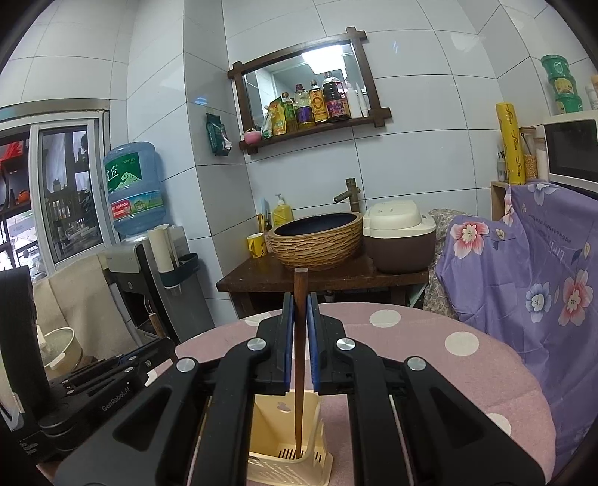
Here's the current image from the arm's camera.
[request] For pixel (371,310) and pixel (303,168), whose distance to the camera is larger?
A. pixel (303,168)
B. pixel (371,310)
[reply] A. pixel (303,168)
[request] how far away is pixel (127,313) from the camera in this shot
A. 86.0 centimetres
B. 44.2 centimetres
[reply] A. 86.0 centimetres
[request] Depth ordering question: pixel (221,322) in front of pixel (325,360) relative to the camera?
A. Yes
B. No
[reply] B. No
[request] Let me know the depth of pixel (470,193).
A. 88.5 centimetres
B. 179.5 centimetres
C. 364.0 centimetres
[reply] A. 88.5 centimetres
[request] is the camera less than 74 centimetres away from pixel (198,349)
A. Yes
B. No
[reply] A. Yes
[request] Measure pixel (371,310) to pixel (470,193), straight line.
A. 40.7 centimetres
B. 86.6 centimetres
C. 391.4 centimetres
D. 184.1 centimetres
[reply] B. 86.6 centimetres
